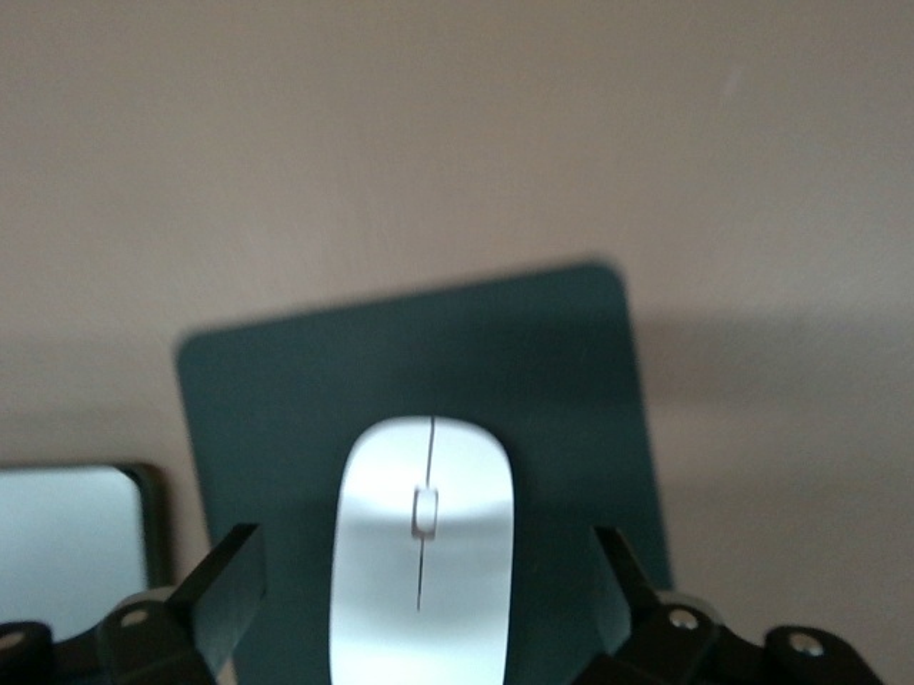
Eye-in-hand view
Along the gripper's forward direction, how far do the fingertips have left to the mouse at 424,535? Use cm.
1.7 cm.

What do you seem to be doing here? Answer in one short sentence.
You seem to be lining up your open gripper with the computer mouse, perhaps to pick it up.

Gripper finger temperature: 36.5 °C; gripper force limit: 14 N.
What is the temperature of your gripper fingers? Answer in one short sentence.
Your gripper fingers are at 36.5 °C.

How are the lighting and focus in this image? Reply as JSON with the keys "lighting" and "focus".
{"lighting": "dim and uneven, with soft shadows", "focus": "soft and slightly blurry"}

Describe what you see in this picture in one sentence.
A white computer mouse lies on a dark green-grey pad on a beige surface, with a pale, dark-edged object partly in view at the left and two black gripper fingers at the bottom.

